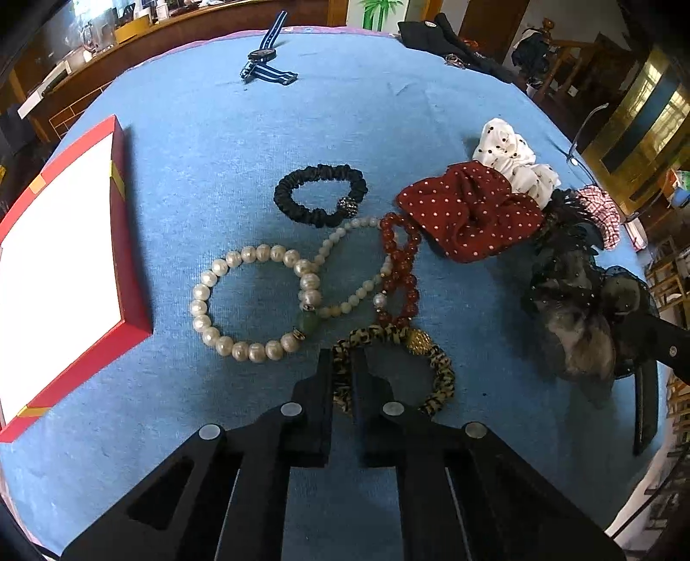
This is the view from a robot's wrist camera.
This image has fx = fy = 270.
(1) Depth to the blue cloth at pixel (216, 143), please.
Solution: 18.1 cm
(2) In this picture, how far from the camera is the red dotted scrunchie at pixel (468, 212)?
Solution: 13.0 cm
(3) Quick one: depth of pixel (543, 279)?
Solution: 11.1 cm
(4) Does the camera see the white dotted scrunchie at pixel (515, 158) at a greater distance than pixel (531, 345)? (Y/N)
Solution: Y
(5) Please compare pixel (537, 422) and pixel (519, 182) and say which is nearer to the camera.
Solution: pixel (537, 422)
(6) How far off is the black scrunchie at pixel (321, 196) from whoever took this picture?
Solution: 16.5 cm
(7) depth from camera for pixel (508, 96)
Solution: 30.0 cm
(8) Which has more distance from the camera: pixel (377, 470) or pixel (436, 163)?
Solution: pixel (436, 163)
